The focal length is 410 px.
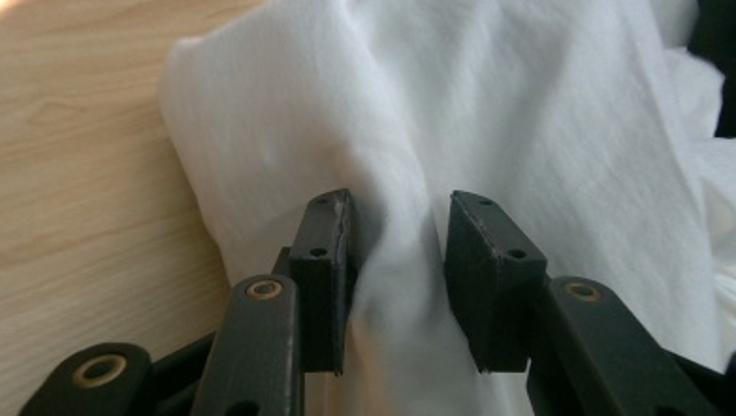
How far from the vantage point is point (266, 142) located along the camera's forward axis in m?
0.13

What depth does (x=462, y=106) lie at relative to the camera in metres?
0.16

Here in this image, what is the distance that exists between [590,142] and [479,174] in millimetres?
47

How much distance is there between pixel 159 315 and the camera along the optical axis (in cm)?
14.0

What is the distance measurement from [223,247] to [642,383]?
0.406 ft

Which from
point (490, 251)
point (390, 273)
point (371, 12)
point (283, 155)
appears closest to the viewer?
point (490, 251)

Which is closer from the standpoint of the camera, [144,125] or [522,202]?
[522,202]

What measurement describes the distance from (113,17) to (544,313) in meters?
0.24

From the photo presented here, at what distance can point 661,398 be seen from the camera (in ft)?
0.17

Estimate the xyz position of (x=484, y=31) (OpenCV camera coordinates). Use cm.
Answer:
(4.8, -7.2, 16.8)

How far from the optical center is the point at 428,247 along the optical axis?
4.23 inches

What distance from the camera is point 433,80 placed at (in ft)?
0.53

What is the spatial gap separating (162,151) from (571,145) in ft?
0.55

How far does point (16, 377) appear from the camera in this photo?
0.381 feet

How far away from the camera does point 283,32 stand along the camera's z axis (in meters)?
0.14

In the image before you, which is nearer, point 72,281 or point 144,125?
point 72,281

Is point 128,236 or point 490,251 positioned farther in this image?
point 128,236

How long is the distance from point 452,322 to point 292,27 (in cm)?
11.2

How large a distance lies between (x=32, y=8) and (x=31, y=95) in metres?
0.06

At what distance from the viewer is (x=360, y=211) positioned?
0.368 feet

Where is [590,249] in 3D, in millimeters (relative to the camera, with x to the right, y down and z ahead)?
(76, 14, 141)

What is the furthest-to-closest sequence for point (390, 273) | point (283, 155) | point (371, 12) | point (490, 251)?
point (371, 12) → point (283, 155) → point (390, 273) → point (490, 251)

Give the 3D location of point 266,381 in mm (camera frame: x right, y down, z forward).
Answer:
(-13, 23, 52)
